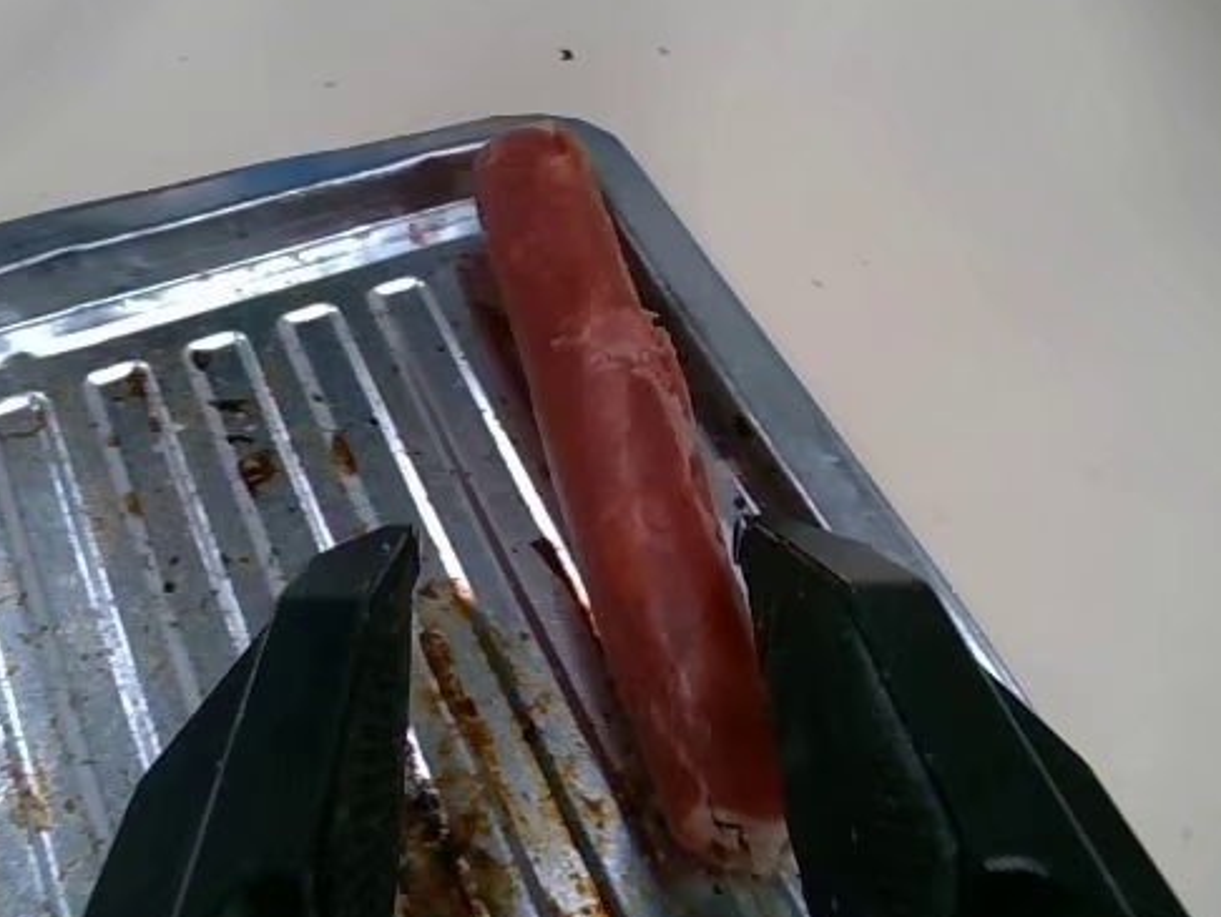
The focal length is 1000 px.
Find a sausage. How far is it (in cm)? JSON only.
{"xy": [621, 473], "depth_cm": 11.2}
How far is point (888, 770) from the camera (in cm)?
6.5
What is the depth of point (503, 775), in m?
0.114
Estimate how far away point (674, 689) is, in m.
0.101
